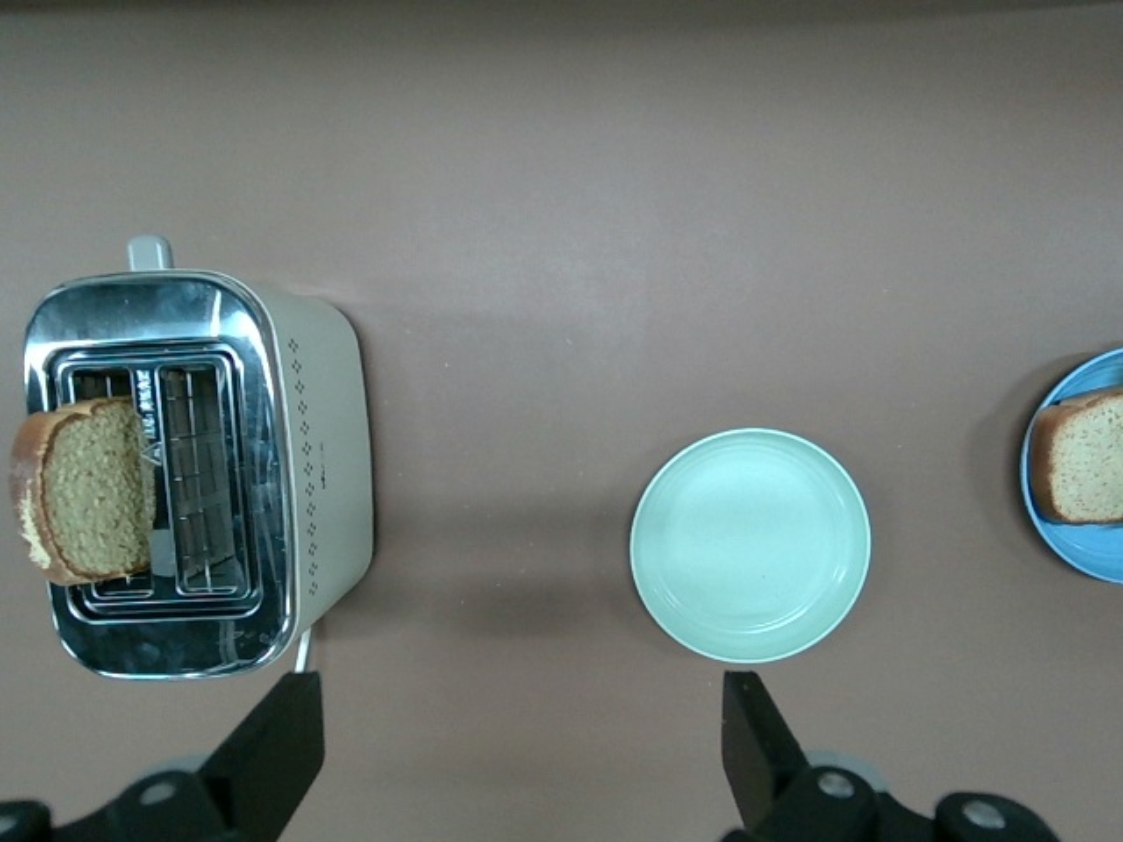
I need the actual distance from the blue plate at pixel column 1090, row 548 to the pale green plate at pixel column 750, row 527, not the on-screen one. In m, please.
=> 0.286 metres.
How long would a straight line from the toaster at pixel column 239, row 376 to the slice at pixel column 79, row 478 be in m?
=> 0.103 metres.
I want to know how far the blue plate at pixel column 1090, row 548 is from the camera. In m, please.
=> 0.567 metres.
